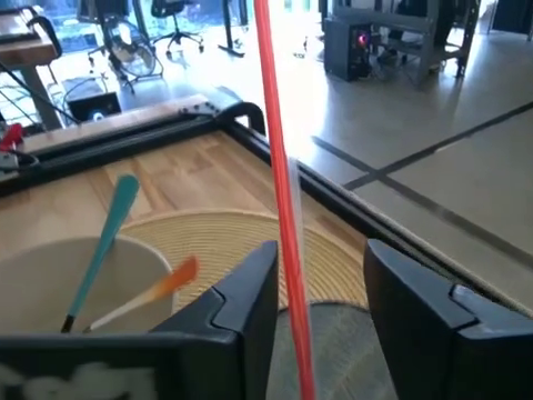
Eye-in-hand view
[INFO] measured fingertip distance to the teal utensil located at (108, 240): 0.230m
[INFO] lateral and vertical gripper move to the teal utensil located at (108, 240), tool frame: left 0.157m, down 0.072m
